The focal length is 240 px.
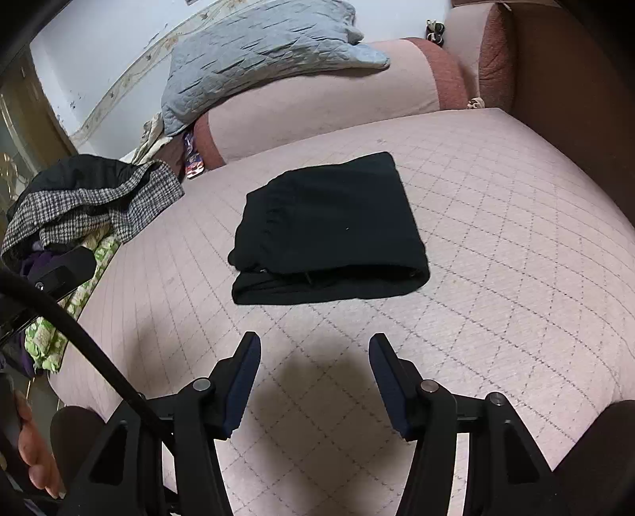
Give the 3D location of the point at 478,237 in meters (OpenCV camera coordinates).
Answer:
(0.167, -0.037, 0.205)

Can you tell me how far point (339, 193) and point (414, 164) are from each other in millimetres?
171

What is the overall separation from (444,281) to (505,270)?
0.207 ft

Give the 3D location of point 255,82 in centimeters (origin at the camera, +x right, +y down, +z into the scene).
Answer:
(-15.8, -51.6, 49.6)

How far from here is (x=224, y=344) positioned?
225 mm

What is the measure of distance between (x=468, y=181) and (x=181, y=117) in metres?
0.770

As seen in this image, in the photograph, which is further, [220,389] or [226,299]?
[226,299]

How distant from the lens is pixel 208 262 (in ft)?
1.066

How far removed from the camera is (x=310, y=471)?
13.2 cm

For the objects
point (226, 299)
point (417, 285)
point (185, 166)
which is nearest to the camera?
point (417, 285)

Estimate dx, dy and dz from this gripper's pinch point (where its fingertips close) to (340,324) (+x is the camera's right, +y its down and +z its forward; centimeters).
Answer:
(2.1, 0.6, 7.4)

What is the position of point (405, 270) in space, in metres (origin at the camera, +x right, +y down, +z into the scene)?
(0.079, -0.003, 0.203)

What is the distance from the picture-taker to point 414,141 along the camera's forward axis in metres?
0.364

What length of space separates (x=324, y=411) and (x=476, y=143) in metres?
0.457

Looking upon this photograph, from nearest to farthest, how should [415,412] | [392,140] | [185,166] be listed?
[415,412] < [392,140] < [185,166]

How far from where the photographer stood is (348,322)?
0.202m

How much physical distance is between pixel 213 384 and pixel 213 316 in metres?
0.196

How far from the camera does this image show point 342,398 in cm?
16.2

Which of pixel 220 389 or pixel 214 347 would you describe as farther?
pixel 214 347

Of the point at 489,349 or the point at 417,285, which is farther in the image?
the point at 417,285

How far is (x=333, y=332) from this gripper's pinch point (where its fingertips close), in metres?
0.074

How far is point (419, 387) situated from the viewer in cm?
7.3

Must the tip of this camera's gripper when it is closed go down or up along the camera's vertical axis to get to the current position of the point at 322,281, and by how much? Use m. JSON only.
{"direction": "up", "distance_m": 0.030}

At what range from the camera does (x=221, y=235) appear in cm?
35.9

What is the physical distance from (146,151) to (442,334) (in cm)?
87.3

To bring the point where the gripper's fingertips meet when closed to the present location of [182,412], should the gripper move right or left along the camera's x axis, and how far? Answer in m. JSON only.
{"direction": "left", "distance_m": 0.043}

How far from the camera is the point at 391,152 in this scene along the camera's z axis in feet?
1.176
